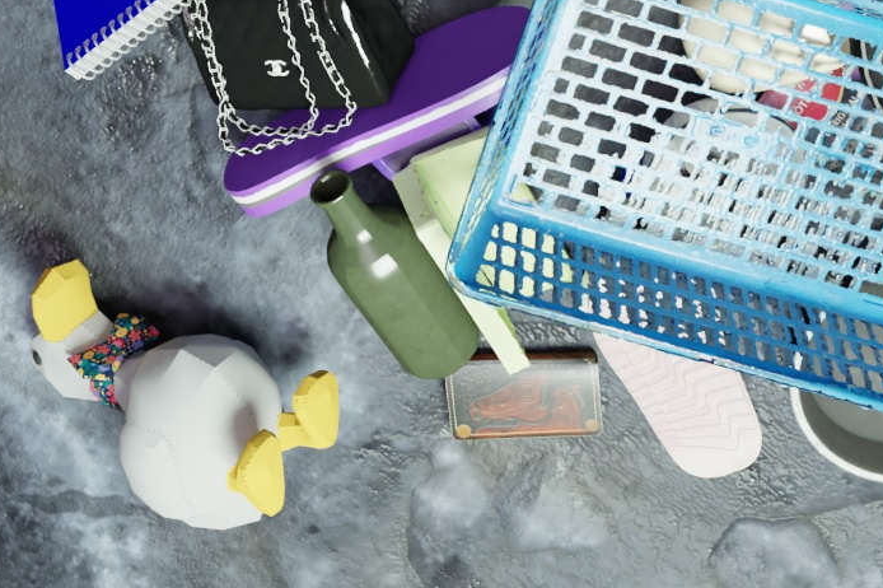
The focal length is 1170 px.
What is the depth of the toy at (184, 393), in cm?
94.0
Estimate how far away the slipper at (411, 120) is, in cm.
87.7
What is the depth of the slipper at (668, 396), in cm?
90.1
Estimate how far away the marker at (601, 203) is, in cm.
90.6
